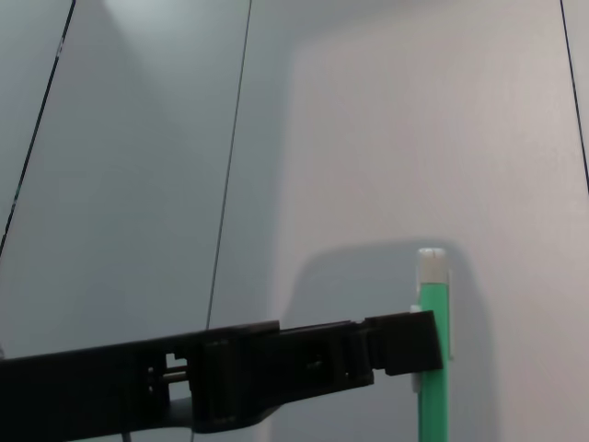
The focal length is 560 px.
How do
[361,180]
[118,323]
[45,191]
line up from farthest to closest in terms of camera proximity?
1. [45,191]
2. [118,323]
3. [361,180]

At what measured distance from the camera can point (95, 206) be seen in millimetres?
717

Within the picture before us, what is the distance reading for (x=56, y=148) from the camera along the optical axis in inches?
30.72

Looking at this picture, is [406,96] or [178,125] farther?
[178,125]

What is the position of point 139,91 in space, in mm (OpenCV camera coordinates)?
(-215, -174, 748)

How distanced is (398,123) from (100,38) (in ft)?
1.611

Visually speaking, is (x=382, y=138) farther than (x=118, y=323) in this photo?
No

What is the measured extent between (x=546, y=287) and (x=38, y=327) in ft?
1.938

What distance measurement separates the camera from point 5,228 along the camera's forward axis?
0.758 meters

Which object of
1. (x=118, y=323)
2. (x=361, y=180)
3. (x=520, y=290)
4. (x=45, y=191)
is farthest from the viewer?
(x=45, y=191)

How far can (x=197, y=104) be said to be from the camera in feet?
2.288

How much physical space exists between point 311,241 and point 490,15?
0.291 m

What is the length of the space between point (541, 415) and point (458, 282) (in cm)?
12.4

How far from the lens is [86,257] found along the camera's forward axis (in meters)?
0.707

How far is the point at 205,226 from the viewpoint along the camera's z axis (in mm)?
637

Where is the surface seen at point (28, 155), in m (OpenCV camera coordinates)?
(-0.376, -0.092, 0.776)

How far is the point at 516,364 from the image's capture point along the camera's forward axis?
45.8cm

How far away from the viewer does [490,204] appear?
0.508 meters

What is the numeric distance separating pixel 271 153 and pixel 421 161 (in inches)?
6.77

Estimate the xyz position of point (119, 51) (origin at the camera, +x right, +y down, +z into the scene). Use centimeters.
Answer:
(-25.5, -24.1, 79.2)

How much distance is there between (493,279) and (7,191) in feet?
2.085

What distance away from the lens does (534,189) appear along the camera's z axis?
0.494 metres
